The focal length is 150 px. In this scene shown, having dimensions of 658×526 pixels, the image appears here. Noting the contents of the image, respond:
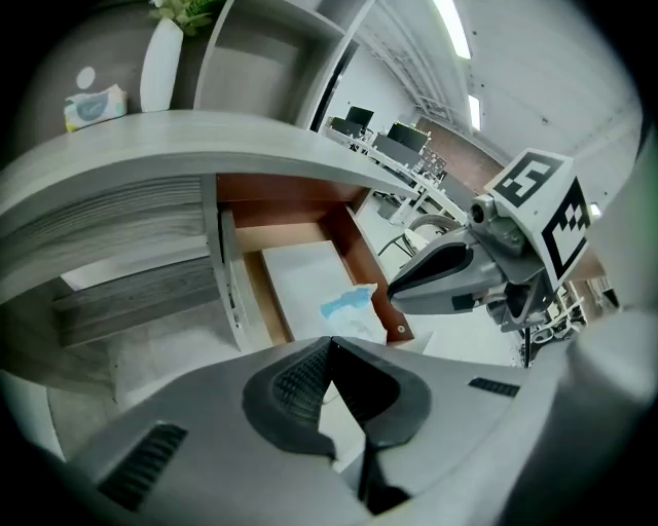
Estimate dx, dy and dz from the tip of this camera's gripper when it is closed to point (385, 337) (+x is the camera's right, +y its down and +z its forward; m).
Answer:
(0.067, 0.047, 0.086)

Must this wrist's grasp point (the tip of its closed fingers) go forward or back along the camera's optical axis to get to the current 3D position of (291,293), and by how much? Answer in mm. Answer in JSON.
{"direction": "forward", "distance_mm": 65}

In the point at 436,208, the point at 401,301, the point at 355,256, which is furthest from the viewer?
the point at 436,208

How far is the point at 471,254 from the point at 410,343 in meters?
0.135

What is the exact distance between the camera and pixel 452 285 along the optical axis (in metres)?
0.103

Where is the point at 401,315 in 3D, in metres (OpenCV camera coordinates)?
(0.103, 0.075, 0.209)

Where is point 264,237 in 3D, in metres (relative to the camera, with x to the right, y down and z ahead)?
(-0.091, -0.037, 0.203)

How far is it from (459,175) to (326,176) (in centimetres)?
533.4

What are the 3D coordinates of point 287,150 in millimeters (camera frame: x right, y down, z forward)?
(-28, -75, 87)

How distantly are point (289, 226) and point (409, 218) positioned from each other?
3.295m

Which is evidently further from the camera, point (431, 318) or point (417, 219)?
point (431, 318)

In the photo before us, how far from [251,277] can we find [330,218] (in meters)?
0.171

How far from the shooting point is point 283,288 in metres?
0.173

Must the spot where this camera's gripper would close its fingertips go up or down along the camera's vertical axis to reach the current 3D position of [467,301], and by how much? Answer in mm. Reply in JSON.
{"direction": "up", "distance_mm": 25}

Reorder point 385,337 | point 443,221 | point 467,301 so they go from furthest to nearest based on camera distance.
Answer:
point 443,221 → point 385,337 → point 467,301

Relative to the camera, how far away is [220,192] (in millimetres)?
111

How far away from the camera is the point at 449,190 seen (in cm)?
149.2

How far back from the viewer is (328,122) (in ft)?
7.984

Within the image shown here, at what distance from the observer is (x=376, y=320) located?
7.93 inches

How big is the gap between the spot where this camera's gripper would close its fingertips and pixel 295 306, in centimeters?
7.8

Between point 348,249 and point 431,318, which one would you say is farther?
point 431,318

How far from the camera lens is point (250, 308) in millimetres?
106

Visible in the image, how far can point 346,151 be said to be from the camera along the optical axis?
23.7cm

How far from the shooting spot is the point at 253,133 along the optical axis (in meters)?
0.098

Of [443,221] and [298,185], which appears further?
[443,221]

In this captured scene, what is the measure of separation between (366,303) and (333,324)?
63mm

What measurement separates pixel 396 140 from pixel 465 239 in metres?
2.585
